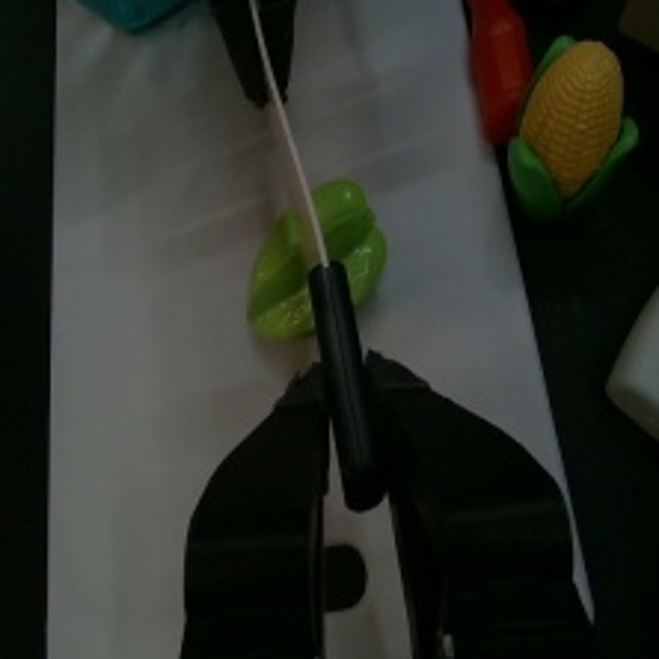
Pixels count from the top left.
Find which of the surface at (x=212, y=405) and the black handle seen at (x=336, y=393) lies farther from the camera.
surface at (x=212, y=405)
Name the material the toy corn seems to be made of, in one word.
Plastic
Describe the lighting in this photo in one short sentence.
The scene is dimly lit, with dark surroundings.
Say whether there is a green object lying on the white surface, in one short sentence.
Yes, a shiny green object is lying on the white surface.
